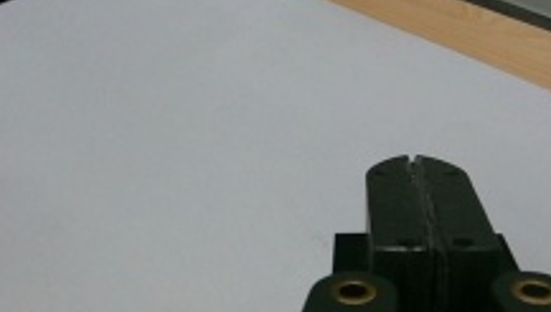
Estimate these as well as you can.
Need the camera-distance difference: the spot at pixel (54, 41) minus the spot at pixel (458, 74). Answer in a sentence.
The spot at pixel (54, 41) is 10 cm farther back.
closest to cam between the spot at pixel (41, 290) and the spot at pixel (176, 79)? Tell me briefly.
Should be the spot at pixel (41, 290).
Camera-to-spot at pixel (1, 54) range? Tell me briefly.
43 cm or so.
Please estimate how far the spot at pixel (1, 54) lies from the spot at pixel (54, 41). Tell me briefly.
Best guess: 4 cm.
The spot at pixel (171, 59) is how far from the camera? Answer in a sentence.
It's about 40 cm away.
